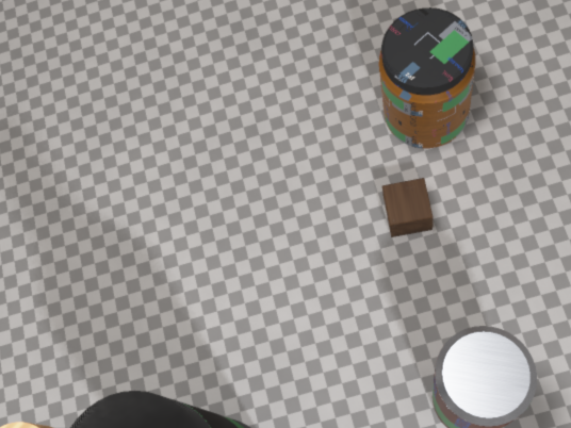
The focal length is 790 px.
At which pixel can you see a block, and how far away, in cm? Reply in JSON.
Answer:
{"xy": [407, 207], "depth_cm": 56.4}

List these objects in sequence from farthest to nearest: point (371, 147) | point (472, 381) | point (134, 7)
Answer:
point (134, 7) → point (371, 147) → point (472, 381)

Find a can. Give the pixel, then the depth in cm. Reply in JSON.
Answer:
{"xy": [483, 381], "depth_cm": 41.9}

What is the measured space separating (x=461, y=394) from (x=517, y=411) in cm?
2.9

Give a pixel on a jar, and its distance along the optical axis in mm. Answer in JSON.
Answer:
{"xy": [427, 77], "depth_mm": 515}

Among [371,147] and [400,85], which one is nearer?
[400,85]

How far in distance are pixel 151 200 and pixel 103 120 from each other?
0.286ft

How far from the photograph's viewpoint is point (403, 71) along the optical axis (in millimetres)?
519

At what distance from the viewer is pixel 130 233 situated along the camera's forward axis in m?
0.626

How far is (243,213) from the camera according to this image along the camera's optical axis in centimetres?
61.6

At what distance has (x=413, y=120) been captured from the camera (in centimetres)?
56.0

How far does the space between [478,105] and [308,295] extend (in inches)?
7.77

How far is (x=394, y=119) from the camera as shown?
1.899 ft

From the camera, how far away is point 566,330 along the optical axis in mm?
550

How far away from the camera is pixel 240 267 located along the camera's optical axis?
603 millimetres

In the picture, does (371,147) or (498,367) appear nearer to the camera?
(498,367)

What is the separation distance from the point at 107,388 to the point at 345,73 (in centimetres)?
30.8

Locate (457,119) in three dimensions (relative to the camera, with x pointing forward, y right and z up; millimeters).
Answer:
(571, 124, 68)

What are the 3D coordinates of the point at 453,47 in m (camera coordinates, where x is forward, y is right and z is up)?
(0.518, 0.110, 0.109)

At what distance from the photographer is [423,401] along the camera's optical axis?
55.0 centimetres
